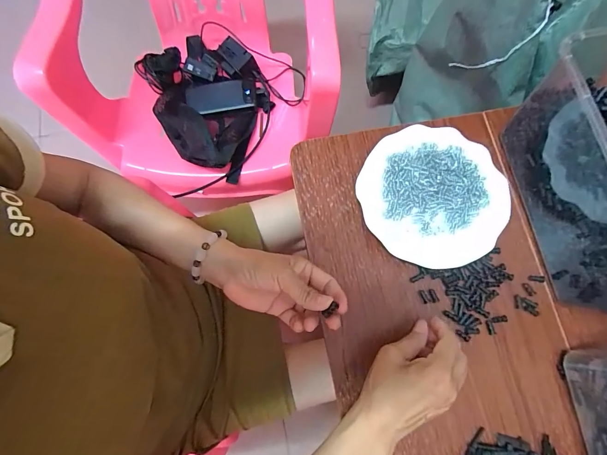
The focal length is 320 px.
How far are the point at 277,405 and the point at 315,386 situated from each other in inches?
2.38

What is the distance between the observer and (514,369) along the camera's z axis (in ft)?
1.23

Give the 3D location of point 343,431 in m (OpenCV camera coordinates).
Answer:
(0.037, 0.190, 0.298)

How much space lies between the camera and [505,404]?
1.206ft

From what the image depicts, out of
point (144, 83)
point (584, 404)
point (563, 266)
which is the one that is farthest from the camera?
point (144, 83)

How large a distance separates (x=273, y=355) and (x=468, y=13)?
0.61 meters

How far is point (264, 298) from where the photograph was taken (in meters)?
0.36

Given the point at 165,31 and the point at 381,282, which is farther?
the point at 165,31

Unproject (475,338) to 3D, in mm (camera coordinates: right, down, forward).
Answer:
(205, 133, 381)

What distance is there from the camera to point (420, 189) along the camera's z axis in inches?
16.34

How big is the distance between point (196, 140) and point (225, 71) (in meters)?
0.21

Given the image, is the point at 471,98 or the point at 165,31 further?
the point at 165,31

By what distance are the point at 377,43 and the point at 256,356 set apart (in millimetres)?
746

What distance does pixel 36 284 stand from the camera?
0.23 metres

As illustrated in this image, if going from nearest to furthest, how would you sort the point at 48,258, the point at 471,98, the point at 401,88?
the point at 48,258, the point at 471,98, the point at 401,88

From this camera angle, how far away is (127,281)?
284mm

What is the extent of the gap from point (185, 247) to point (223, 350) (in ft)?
0.67

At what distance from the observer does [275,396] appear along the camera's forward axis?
1.491 feet

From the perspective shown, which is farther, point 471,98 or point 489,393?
point 471,98

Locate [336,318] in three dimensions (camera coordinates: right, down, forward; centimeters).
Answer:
(3.4, 9.2, 32.2)

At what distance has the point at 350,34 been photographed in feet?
3.41

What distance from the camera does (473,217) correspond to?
15.98 inches

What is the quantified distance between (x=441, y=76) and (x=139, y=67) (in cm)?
61.8
